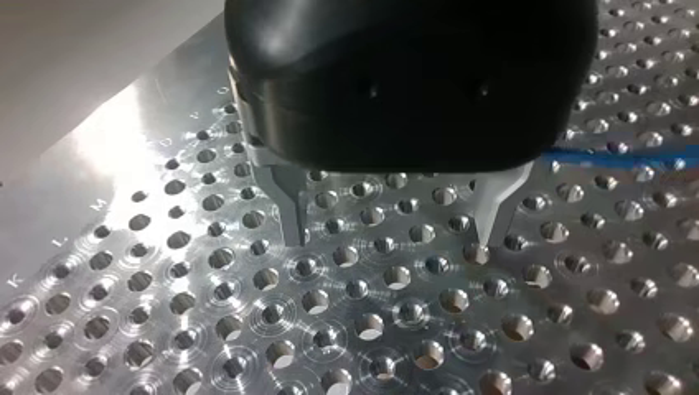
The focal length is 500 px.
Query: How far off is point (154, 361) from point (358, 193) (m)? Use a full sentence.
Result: Taking depth into account, point (358, 193) and point (154, 361) are 0.091 metres apart.
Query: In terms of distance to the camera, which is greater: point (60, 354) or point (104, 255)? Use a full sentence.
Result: Comparing point (60, 354) with point (104, 255), the object at greater depth is point (104, 255).
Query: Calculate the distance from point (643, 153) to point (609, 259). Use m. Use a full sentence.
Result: A string stretched from point (643, 153) to point (609, 259) would measure 0.054 metres.
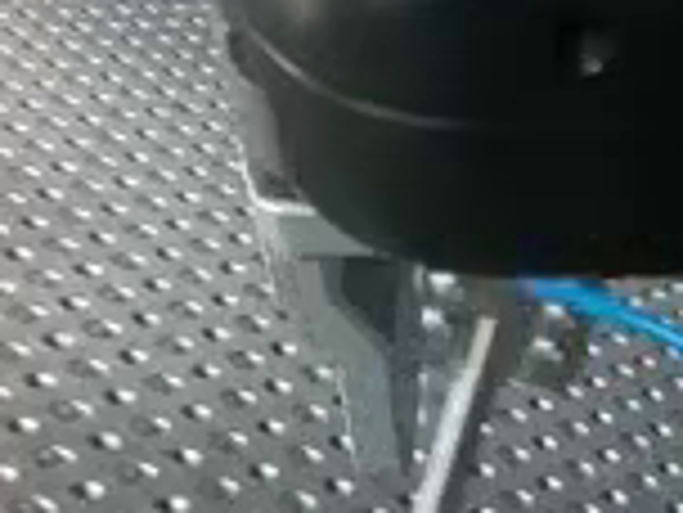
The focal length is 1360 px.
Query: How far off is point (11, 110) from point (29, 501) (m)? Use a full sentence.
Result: Taking depth into account, point (29, 501) and point (11, 110) are 0.209 metres apart.
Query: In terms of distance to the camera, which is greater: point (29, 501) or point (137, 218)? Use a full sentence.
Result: Comparing point (29, 501) with point (137, 218), the object at greater depth is point (137, 218).
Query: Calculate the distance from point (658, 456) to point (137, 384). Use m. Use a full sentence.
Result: A string stretched from point (658, 456) to point (137, 384) would measure 0.155 metres.
